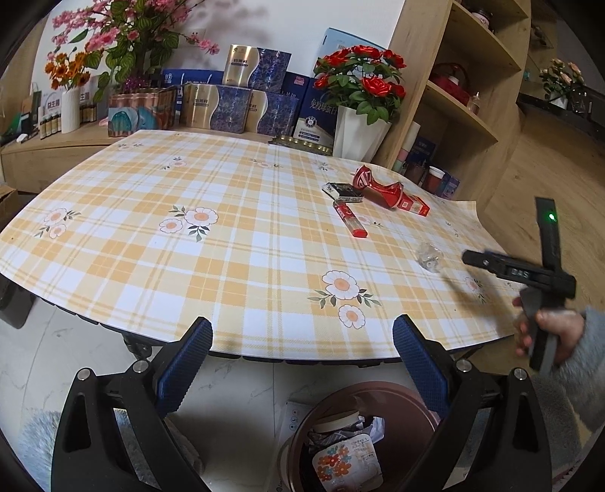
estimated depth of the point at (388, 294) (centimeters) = 23.8
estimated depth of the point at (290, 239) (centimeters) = 26.4
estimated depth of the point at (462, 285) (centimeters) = 30.4
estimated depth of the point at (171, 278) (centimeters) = 17.5
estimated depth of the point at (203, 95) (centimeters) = 61.3
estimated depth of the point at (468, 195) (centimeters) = 76.1
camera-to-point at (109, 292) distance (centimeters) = 14.0
